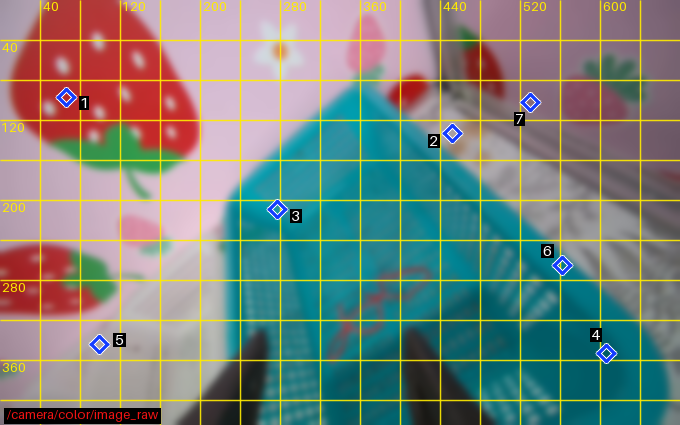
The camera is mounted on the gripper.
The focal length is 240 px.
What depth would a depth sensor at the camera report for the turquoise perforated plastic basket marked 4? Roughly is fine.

0.11 m

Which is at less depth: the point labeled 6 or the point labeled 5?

the point labeled 6

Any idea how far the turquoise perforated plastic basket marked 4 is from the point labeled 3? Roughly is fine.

0.36 m

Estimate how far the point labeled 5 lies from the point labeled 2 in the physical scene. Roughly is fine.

0.61 m

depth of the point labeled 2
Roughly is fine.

0.33 m

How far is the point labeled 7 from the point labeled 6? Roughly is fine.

0.28 m

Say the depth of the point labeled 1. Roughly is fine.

0.26 m

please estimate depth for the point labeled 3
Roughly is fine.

0.39 m

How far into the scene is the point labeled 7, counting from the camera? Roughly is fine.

0.32 m

